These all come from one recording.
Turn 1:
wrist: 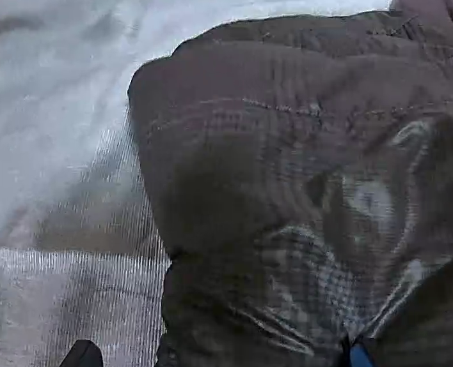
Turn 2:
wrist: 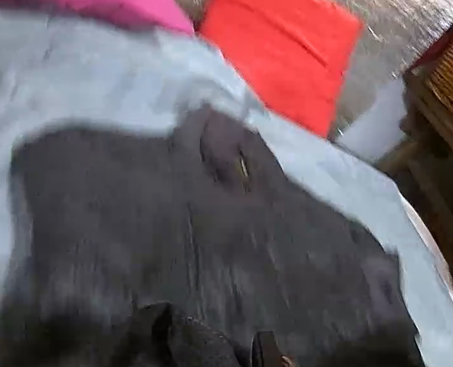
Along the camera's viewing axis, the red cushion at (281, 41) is eighty-seven centimetres out.
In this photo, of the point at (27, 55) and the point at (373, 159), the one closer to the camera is the point at (27, 55).
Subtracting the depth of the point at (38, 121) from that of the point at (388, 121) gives eighty-one centimetres.
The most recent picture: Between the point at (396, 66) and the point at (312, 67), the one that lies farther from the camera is the point at (396, 66).
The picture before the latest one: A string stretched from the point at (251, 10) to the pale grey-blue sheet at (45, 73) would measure eighteen centimetres.
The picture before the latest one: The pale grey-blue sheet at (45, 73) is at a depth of thirty centimetres.
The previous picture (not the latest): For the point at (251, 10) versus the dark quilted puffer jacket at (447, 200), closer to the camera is the dark quilted puffer jacket at (447, 200).
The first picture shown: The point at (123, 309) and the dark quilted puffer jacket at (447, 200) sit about thirteen centimetres from each other.
